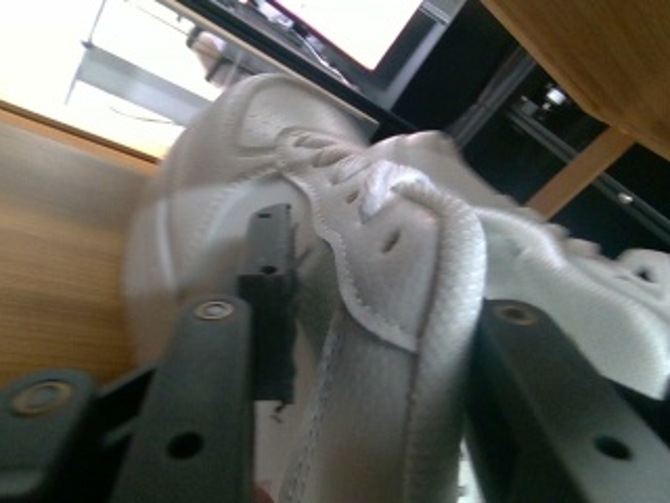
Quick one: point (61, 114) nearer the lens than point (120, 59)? yep
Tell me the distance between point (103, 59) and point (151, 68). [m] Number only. 0.17
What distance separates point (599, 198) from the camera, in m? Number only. 1.22
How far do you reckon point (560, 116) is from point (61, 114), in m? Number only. 1.39
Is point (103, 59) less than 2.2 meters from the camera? yep
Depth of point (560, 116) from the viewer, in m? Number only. 1.33
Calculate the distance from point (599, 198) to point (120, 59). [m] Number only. 1.56
